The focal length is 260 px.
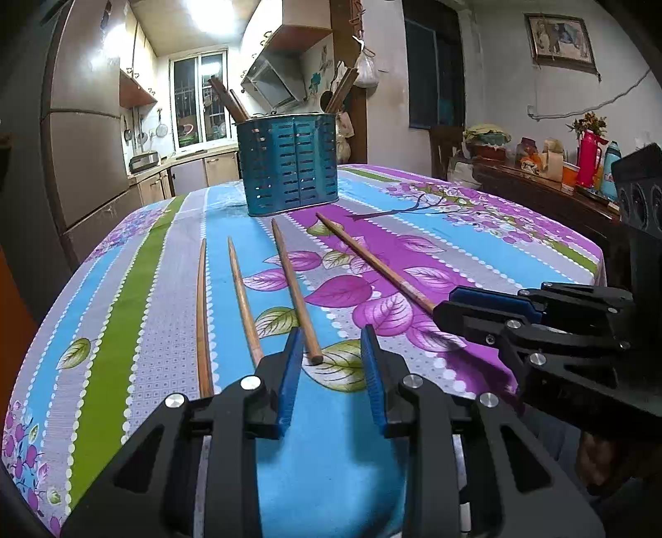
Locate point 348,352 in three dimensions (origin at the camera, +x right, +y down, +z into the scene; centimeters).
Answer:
(0.9, 4.3, 13.5)

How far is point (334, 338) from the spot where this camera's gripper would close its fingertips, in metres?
0.014

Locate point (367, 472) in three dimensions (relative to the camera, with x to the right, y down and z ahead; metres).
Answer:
(0.014, 0.078, 0.077)

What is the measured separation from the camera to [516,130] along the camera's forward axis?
1.470m

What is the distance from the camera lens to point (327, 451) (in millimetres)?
87

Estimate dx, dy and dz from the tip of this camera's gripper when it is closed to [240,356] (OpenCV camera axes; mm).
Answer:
(-52, 12, 3)

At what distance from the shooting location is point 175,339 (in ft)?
0.470

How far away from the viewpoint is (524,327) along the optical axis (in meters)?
0.088

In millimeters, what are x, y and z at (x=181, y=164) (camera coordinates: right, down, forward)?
(-1681, -1220, 2284)

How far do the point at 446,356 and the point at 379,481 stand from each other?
0.250 ft

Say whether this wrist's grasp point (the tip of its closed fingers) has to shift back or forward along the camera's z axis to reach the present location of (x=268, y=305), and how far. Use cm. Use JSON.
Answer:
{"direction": "forward", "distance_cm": 4.3}

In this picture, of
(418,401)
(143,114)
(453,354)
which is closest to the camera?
(418,401)

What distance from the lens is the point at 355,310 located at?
16.5cm

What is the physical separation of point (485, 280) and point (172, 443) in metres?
0.223

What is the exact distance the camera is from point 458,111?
170.2 centimetres

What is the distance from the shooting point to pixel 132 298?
18.4 cm

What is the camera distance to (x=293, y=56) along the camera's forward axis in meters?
1.606

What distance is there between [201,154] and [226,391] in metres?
3.039

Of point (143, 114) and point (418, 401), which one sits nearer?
point (418, 401)

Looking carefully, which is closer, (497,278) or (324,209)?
(497,278)

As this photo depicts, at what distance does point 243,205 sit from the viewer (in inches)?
15.92

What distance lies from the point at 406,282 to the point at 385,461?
12.5 centimetres

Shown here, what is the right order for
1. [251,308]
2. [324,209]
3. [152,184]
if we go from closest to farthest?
1. [251,308]
2. [324,209]
3. [152,184]

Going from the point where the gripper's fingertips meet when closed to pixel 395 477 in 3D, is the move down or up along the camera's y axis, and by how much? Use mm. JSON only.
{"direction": "down", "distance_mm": 45}

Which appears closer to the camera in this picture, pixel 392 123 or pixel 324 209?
pixel 324 209

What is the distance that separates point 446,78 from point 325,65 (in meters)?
1.003

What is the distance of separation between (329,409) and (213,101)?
145.42 inches
